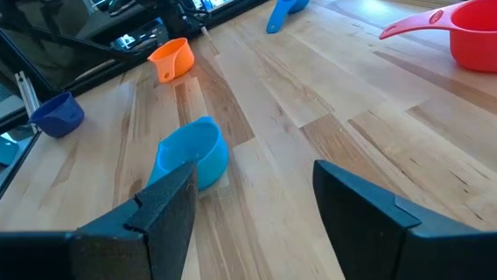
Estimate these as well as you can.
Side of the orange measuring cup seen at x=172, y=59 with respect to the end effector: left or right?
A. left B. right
A. left
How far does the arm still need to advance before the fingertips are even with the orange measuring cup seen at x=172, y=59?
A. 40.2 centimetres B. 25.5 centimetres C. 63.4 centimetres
A. 40.2 centimetres
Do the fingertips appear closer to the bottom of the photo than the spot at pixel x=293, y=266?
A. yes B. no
B. no
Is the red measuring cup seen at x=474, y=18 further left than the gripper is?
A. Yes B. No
B. No
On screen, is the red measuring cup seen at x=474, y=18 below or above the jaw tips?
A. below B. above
B. above
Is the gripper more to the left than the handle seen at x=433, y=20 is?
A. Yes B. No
A. Yes
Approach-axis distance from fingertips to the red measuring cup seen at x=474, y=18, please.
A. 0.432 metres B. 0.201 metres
B. 0.201 metres
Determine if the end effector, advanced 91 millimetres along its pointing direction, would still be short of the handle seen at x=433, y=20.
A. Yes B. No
A. Yes
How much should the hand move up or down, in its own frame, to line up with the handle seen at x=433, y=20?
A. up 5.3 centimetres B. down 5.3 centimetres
A. up 5.3 centimetres
